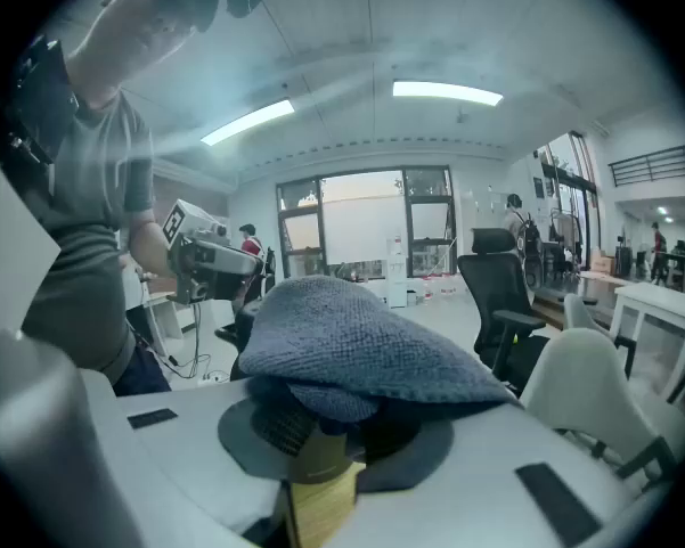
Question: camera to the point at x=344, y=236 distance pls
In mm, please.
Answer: The point at x=344, y=236 sits about 3390 mm away.

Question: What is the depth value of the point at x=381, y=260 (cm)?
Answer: Somewhere near 339.0 cm.

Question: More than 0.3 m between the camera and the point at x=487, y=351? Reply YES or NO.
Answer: YES

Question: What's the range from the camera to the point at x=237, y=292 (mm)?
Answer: It's roughly 264 mm from the lens.

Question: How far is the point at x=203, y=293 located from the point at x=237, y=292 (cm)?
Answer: About 5.9 cm, straight-line.

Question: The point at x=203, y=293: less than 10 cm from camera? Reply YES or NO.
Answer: NO

